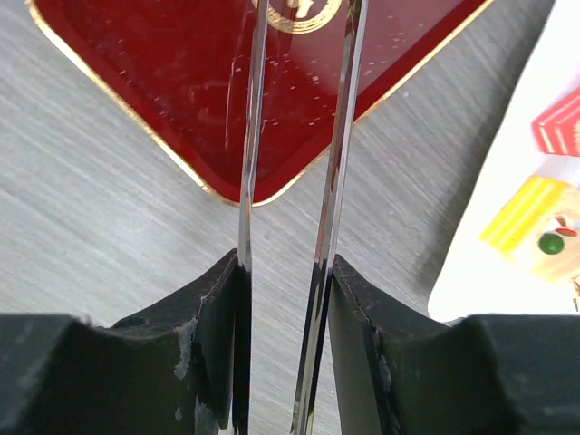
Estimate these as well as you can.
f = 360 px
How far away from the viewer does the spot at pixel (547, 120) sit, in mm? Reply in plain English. The camera is separated from the spot at pixel (547, 120) by 247 mm.
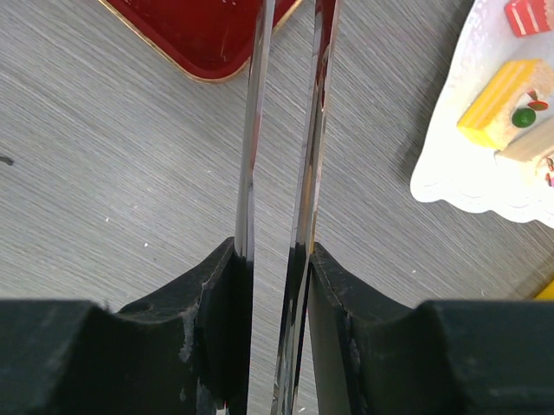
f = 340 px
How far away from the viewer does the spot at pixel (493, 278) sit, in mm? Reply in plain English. The camera is separated from the spot at pixel (493, 278) by 358 mm.
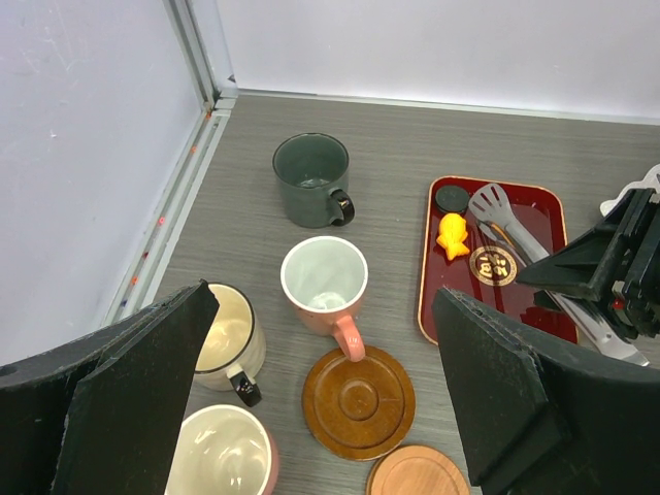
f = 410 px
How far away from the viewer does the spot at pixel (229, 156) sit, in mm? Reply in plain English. The camera is separated from the spot at pixel (229, 156) by 602 mm.
